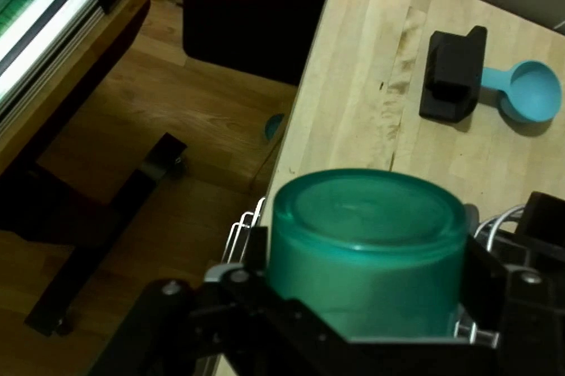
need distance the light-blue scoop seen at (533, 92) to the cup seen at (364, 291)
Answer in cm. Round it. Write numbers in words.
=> forty-six centimetres
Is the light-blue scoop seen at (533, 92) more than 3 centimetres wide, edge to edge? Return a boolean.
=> true
